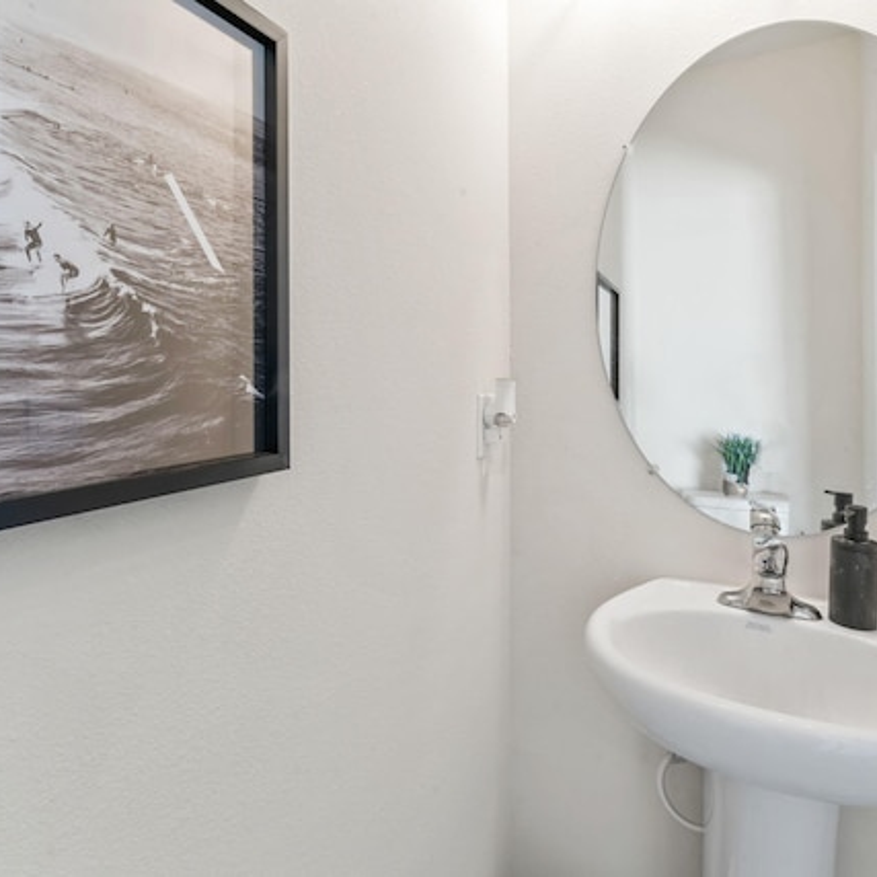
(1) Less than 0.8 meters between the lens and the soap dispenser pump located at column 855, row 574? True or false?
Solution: false
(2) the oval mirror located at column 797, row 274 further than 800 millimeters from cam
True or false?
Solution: true
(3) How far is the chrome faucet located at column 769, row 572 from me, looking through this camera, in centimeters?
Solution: 117.7 centimeters
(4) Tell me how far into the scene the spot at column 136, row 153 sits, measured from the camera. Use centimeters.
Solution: 63.0 centimeters
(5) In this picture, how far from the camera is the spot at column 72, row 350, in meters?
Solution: 0.585 meters
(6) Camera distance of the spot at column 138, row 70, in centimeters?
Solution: 63.2 centimeters
